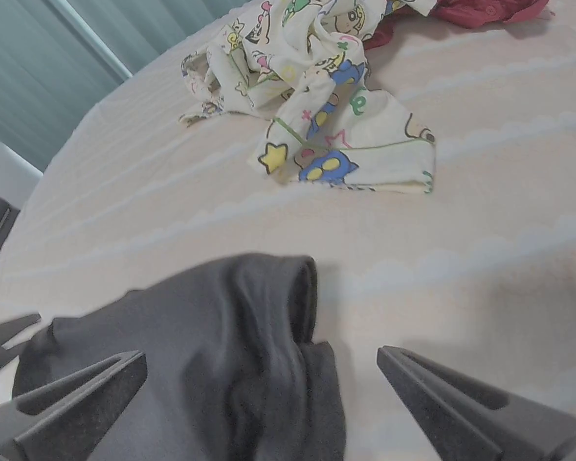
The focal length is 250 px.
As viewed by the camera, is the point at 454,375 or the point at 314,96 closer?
the point at 454,375

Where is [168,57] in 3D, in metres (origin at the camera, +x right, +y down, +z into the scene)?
(-0.434, -0.660, 0.775)

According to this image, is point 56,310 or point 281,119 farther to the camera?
point 56,310

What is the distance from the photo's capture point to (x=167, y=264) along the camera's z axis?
0.202m

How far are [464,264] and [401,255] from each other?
0.113 ft

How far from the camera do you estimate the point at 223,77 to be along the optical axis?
0.261 metres

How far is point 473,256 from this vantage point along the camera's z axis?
12.0 cm

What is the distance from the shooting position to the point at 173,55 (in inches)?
29.59

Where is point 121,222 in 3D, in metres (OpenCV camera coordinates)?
(-0.204, -0.010, 0.271)

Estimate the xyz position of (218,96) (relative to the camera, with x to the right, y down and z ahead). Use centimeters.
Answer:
(-8.3, -16.7, 28.4)

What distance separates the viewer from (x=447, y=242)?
129mm

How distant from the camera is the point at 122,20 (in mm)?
958

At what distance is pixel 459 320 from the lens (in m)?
0.109

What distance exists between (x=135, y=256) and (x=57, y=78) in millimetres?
1957

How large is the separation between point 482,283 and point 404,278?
41mm

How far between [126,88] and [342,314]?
1160 mm

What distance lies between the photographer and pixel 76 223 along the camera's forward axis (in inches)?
13.61

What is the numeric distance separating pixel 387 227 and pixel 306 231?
51mm

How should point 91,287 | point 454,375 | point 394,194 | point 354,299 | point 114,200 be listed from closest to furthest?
point 454,375, point 354,299, point 394,194, point 91,287, point 114,200

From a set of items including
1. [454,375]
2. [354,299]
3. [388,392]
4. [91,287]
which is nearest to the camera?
[454,375]

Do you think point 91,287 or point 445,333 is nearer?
point 445,333

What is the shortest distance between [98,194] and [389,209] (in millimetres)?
439

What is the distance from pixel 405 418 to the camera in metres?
0.096
